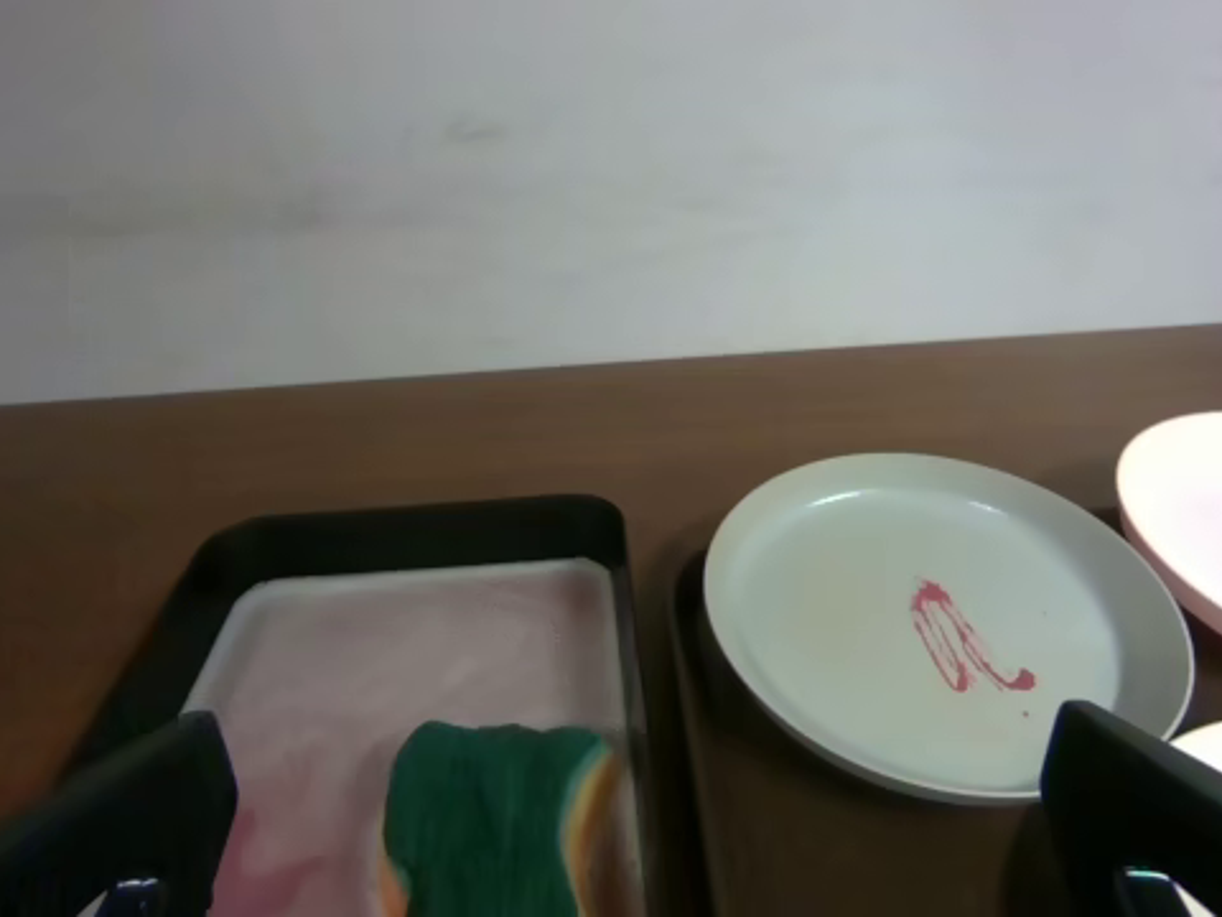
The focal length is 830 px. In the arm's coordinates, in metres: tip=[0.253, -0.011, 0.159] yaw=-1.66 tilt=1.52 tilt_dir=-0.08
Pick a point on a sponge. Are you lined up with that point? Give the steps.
Sponge: at (495, 813)
Spot straight below the gripper: below the picture
Offset right in the picture ≈ -0.048 m
Offset up in the picture ≈ 0.097 m
Picture right, in the arm's axes = (cos(yaw), sin(yaw)) = (cos(-1.66), sin(-1.66)) = (-0.089, -0.996)
Picture up, in the arm's axes = (-sin(yaw), cos(yaw)) = (0.996, -0.089)
Move = offset right * picture right + offset up * picture up = -0.048 * (-0.089, -0.996) + 0.097 * (0.996, -0.089) = (0.101, 0.039) m
Target = tip + move = (0.253, -0.011) + (0.101, 0.039) = (0.354, 0.028) m
Length of the move = sqrt(0.101^2 + 0.039^2) = 0.108 m
Lined up (within 0.02 m)? 0.108 >= 0.02, so no
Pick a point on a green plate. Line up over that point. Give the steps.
Green plate: at (945, 625)
Spot straight below the gripper: below the picture
Offset right in the picture ≈ 0.122 m
Offset up in the picture ≈ 0.201 m
Picture right, in the arm's axes = (cos(yaw), sin(yaw)) = (cos(-1.66), sin(-1.66)) = (-0.089, -0.996)
Picture up, in the arm's axes = (-sin(yaw), cos(yaw)) = (0.996, -0.089)
Move = offset right * picture right + offset up * picture up = 0.122 * (-0.089, -0.996) + 0.201 * (0.996, -0.089) = (0.189, -0.139) m
Target = tip + move = (0.253, -0.011) + (0.189, -0.139) = (0.442, -0.150) m
Length of the move = sqrt(0.189^2 + (-0.139)^2) = 0.235 m
Lined up before moving (within 0.02 m)? 0.235 >= 0.02, so no
